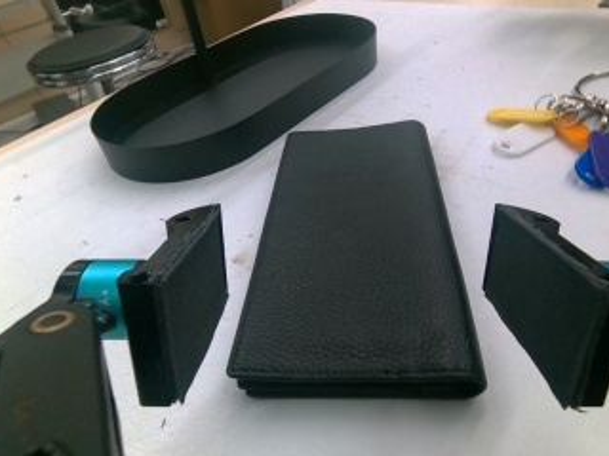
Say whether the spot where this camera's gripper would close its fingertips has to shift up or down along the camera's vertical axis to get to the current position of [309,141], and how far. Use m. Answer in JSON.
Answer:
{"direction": "up", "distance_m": 0.066}

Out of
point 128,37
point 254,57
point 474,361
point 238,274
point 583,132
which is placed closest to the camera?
point 474,361

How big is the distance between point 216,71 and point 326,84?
15.3 centimetres

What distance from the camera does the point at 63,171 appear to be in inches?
13.42

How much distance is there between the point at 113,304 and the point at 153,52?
3.899 feet

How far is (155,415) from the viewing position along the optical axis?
171 millimetres

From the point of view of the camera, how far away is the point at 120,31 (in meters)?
1.144

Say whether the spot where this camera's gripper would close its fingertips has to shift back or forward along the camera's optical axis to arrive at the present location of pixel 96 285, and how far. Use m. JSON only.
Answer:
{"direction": "back", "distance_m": 0.030}

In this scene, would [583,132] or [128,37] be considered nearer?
[583,132]

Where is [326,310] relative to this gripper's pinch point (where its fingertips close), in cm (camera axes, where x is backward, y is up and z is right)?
(-6.2, -2.8, -0.4)

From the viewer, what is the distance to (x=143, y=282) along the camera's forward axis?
74mm

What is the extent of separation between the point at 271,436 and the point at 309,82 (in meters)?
0.262

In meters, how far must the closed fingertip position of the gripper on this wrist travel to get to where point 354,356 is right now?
0.061

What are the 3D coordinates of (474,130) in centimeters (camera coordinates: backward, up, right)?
(-29.2, 7.1, 12.3)

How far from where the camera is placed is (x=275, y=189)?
0.809 ft

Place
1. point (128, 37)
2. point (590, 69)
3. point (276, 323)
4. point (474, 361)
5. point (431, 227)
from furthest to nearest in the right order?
point (128, 37), point (590, 69), point (431, 227), point (276, 323), point (474, 361)

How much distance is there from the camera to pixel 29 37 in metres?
1.721

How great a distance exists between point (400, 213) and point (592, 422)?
11.7 centimetres

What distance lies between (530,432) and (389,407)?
0.050m

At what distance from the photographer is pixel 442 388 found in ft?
0.496

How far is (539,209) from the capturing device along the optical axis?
223mm

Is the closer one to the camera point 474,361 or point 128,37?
point 474,361

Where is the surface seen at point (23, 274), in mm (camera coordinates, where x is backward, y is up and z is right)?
(-253, -28, -168)

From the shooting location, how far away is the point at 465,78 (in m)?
0.356

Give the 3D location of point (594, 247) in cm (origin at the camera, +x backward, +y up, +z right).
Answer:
(-19.8, -1.0, 14.4)

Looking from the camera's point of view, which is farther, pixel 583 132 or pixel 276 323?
pixel 583 132

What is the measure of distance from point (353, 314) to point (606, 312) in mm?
111
